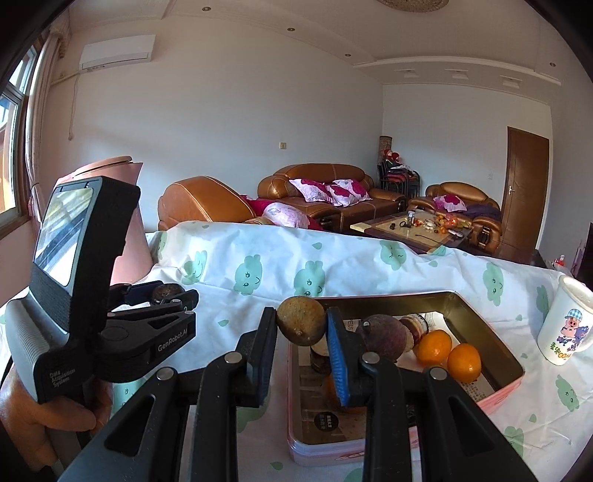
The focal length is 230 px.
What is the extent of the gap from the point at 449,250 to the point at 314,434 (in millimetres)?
309

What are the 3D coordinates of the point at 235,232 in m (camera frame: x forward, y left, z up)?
(0.364, 0.105, 0.038)

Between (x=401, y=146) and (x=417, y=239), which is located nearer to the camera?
(x=417, y=239)

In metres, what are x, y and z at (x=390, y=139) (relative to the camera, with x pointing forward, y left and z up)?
(3.943, -1.860, 2.361)

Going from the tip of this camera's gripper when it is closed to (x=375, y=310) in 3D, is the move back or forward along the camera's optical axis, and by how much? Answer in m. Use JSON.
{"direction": "forward", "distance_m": 0.109}

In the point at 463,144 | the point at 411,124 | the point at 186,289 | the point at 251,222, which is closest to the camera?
the point at 186,289

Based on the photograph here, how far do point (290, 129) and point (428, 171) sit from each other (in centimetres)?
270.4

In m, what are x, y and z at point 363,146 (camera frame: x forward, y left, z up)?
(3.727, -1.187, 2.007)

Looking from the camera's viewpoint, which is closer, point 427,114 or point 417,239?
point 417,239

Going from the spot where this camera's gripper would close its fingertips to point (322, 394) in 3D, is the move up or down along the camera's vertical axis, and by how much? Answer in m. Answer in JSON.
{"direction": "down", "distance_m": 0.082}

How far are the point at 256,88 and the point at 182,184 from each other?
1.86 meters

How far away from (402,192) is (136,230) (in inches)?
158.95

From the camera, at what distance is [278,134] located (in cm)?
262.0

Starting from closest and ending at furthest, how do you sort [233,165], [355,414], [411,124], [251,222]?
[355,414], [251,222], [233,165], [411,124]

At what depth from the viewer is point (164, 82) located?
1.50 metres

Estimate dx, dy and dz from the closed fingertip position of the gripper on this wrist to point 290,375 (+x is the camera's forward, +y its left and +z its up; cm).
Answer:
(1.0, 0.7, -4.4)

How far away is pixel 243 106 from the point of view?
2176 millimetres

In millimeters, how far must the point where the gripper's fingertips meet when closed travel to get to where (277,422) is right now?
95

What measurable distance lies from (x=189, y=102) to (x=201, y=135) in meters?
0.41

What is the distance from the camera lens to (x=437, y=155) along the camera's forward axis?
3358 millimetres

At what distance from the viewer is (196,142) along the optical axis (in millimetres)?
2015

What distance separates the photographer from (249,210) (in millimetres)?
1227

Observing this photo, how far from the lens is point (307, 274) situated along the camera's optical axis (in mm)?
311

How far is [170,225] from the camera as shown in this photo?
1524 mm

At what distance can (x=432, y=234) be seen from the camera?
1584mm

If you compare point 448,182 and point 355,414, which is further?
point 448,182

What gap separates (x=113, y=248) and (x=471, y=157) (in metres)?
4.54
